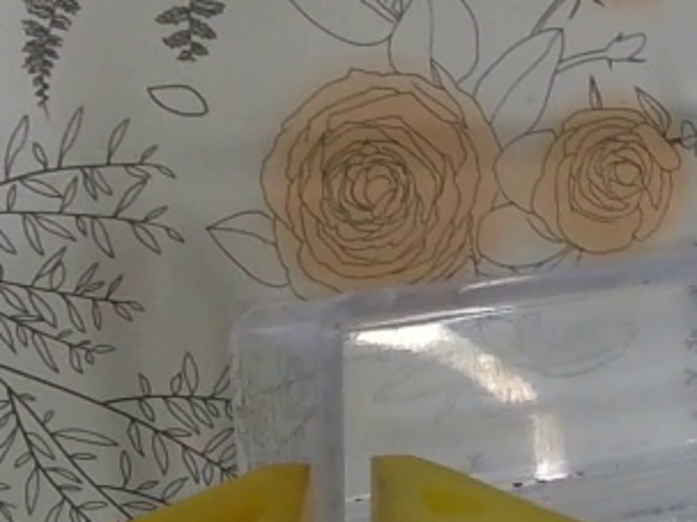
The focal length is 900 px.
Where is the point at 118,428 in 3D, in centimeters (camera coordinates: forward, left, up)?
(14.7, 3.7, -2.7)

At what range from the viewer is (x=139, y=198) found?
139 mm

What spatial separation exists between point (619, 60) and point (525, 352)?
58 mm

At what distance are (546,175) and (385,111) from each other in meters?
0.03

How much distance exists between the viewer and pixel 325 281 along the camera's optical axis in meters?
0.15

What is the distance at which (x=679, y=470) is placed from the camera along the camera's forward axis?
19.2 centimetres

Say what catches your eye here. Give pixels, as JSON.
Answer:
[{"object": "clear plastic box", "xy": [665, 405]}]

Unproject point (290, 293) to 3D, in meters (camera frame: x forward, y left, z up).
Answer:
(0.149, 0.010, -0.005)

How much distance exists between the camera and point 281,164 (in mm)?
143

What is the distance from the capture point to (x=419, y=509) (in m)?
0.08

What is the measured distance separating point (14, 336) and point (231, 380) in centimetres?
3.5

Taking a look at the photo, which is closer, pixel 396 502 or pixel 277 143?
pixel 396 502

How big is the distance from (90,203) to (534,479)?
4.18 inches

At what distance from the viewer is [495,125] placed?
150 mm

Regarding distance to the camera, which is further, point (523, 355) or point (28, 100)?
point (523, 355)

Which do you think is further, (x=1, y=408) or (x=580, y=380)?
(x=580, y=380)

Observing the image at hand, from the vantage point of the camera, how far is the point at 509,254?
0.513 ft

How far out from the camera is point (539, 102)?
15.1 cm
